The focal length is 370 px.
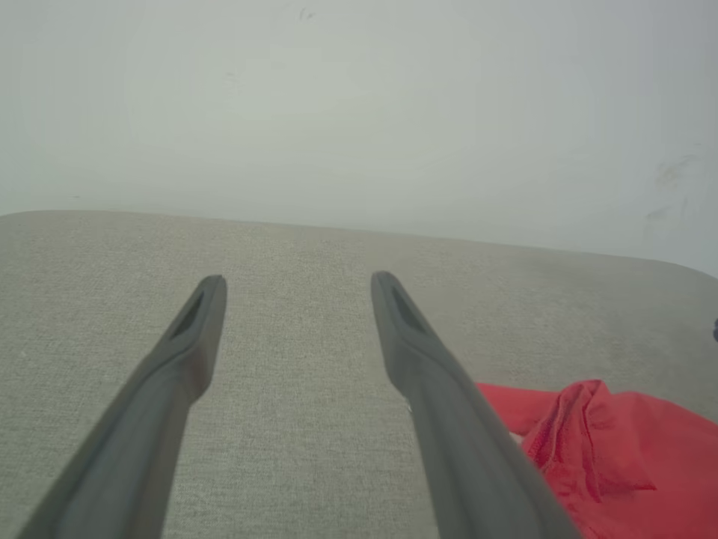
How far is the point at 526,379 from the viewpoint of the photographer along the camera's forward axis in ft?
1.050

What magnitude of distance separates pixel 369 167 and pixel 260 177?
0.192 m

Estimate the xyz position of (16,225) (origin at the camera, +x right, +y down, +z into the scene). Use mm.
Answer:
(-415, -53, 393)

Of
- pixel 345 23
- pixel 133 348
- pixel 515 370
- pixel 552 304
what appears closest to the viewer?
pixel 133 348

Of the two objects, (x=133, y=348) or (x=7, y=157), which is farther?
(x=7, y=157)

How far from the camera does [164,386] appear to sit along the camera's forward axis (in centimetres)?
6.6

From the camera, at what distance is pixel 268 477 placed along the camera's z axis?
215 millimetres

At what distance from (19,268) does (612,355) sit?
574mm

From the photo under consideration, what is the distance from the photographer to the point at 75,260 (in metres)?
0.342

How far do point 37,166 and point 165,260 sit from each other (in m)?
0.444

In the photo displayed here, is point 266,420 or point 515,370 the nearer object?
point 266,420

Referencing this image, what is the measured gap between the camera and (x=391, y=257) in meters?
0.452

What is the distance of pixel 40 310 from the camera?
0.279m

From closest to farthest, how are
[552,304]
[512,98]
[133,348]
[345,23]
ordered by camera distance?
[133,348] < [552,304] < [345,23] < [512,98]

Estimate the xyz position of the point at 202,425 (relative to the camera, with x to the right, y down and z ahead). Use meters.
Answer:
(-0.101, 0.101, 0.229)

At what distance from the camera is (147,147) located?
1.898ft

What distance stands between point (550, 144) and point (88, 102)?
0.783 meters

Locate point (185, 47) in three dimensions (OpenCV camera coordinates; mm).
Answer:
(-258, -332, 507)

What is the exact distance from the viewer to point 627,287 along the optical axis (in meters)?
0.494

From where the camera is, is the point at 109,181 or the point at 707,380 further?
the point at 109,181

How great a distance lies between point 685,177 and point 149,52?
3.229 ft

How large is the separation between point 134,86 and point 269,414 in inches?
21.85

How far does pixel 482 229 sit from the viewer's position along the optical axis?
0.756m
